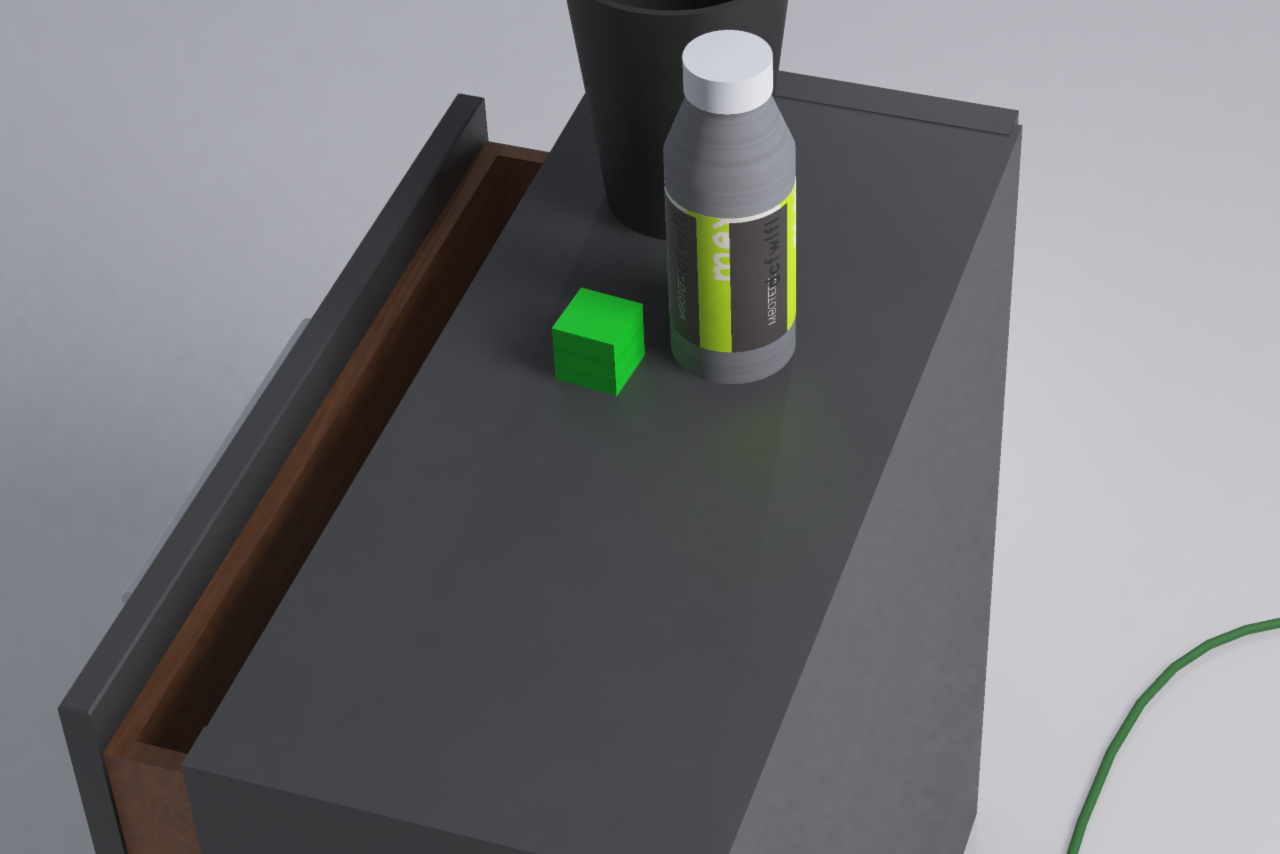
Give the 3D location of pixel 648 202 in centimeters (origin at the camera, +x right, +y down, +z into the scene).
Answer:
(0.3, -8.4, 105.9)

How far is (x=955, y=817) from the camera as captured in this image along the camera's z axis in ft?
4.353

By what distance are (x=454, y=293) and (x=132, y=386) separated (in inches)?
21.42

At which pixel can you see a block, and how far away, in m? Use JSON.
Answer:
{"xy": [598, 341], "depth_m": 0.993}

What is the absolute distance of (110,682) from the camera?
94.1 cm

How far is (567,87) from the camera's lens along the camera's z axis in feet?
6.118

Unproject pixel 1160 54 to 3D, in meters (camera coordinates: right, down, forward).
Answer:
(0.343, -0.246, 1.867)

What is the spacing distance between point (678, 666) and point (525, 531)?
3.22 inches

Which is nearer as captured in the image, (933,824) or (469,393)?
(469,393)

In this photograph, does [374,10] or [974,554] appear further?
[374,10]

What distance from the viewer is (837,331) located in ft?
3.374

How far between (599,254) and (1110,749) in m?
0.490

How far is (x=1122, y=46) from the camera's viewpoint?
187.6cm

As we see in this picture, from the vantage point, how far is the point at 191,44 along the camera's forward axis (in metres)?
1.918

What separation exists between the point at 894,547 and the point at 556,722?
0.183 m

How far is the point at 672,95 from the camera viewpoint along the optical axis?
1014 mm

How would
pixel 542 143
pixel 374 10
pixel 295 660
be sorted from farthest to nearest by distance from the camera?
pixel 374 10, pixel 542 143, pixel 295 660

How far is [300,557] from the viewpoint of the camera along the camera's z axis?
105.9 cm
